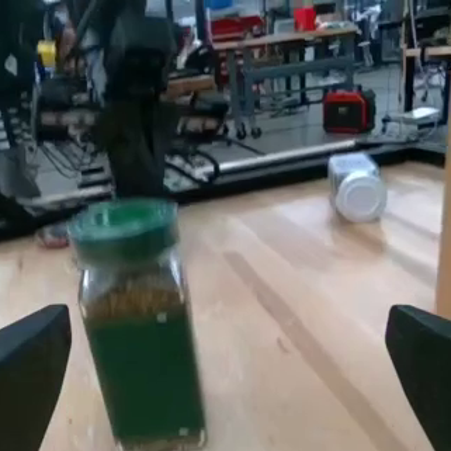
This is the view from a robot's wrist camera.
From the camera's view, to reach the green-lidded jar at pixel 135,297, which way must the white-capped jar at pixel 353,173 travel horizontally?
left
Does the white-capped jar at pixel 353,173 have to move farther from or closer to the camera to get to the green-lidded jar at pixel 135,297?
closer
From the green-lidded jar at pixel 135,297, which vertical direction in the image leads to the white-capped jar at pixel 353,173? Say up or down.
up
